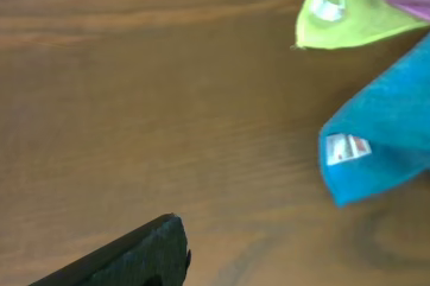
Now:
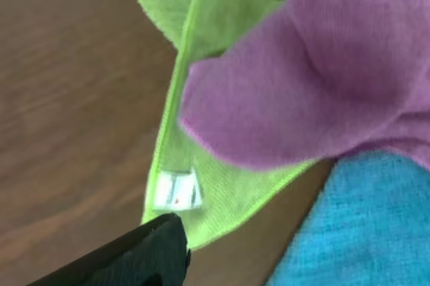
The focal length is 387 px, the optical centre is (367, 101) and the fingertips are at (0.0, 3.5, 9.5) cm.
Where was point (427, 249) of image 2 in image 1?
out of view
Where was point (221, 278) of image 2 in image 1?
[333, 76]
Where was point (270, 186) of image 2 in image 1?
[386, 29]
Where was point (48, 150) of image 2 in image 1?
out of view
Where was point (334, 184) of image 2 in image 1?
out of view
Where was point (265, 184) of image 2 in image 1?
[383, 27]
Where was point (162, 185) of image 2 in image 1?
[316, 0]
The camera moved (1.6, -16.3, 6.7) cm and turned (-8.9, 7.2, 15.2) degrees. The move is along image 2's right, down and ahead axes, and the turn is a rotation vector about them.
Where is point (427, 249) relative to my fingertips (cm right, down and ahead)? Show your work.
In image 1: out of view, so can't triangulate
Depth ≈ 22.8 cm
Right of the camera = (x − centre x) × depth / focal length = (427 − 367) × 22.8 / 387 = 3.5 cm
Down from the camera = (y − centre y) × depth / focal length = (249 − 101) × 22.8 / 387 = 8.7 cm
From the fingertips = (right, down, depth) − fingertips = (3.5, 8.7, 22.8) − (0.0, 3.5, 9.5) = (3.5, 5.2, 13.3) cm
Would closing now pinch that exact spot? no
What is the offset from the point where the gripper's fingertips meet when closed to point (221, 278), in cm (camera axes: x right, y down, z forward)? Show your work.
In image 1: (333, 76)
Lens distortion: small
With the camera's turn undone = (333, 76) rotated by (8.9, -7.2, -15.2) degrees = (269, 31)
Disparity in y = 31 − 278 = -247 px
Pixels from centre = 31 − 101 = -70 px
Depth = (focal length × move down − pixels from centre × move ahead) / disparity = (387 × (-16.3) − (-70) × 6.7) / (-247) = (-6308.1 − (-469)) / (-247) = -5839.1 / (-247) = 23.6 cm
Right of the camera = (x − centre x) × depth / focal length = (221 − 367) × 23.6 / 387 = -8.9 cm
Down from the camera = (y − centre y) × depth / focal length = (278 − 101) × 23.6 / 387 = 10.8 cm
From the fingertips = (right, down, depth) − fingertips = (-8.9, 10.8, 23.6) − (0.0, 3.5, 9.5) = (-8.9, 7.3, 14.1) cm
Would closing now pinch that exact spot? no
